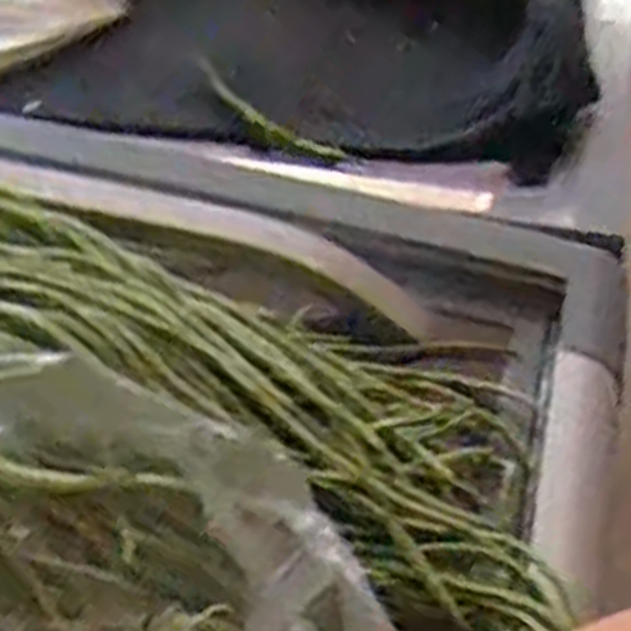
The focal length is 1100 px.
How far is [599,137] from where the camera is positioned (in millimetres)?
958

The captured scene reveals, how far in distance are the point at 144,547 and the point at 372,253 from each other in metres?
0.294

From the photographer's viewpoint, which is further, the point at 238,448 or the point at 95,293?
the point at 95,293

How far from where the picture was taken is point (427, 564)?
0.588 m

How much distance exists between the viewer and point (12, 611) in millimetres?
532

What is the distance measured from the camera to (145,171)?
30.21 inches

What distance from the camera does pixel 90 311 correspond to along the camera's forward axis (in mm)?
616

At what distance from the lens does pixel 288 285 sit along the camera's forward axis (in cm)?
72.7

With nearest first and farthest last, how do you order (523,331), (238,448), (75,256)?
(238,448)
(75,256)
(523,331)

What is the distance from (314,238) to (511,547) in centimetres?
25.2

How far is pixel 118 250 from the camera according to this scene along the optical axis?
69.0 cm

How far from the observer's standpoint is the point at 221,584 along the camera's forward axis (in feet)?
1.769

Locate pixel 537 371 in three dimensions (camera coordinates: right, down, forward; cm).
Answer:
(14.5, 3.6, 71.9)

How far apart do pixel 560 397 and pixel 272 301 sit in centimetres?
19.8

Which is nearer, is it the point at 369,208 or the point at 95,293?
the point at 95,293

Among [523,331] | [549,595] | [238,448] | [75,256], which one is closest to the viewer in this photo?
[238,448]

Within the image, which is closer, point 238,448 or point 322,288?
point 238,448

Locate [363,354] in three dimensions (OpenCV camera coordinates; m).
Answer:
(0.031, 0.024, 0.698)

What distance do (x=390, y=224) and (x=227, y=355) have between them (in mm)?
202

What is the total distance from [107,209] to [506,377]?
11.16 inches

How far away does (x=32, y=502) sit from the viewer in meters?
0.554

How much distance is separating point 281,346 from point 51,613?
0.653 feet

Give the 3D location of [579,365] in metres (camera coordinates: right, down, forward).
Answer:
(0.174, 0.032, 0.721)
